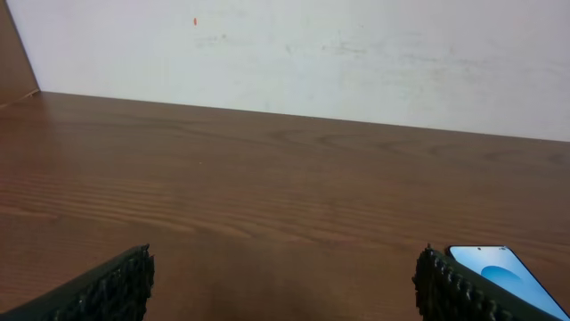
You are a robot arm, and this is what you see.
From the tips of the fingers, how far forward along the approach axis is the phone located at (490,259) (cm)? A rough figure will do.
About 16cm
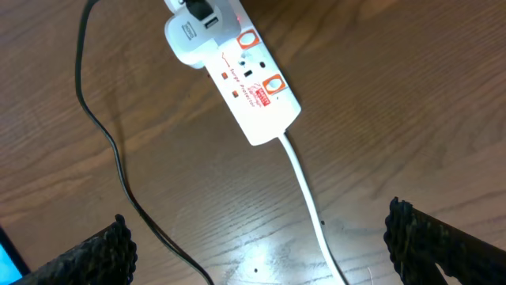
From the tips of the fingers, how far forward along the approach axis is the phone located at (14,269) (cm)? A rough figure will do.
About 16cm
